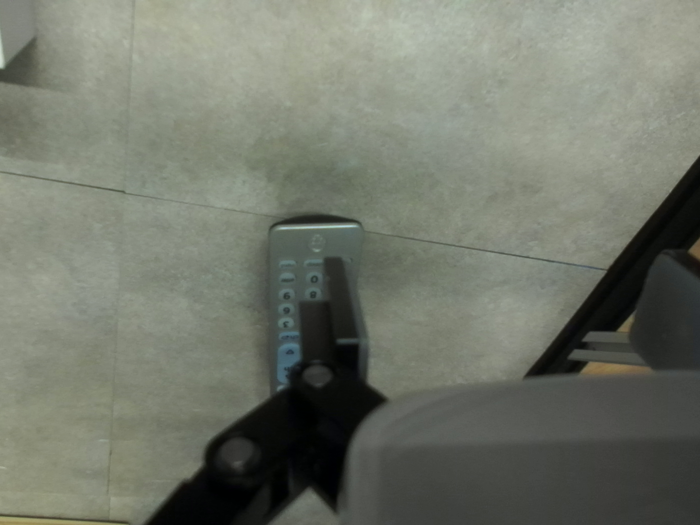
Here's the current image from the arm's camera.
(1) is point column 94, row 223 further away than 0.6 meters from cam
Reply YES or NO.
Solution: NO
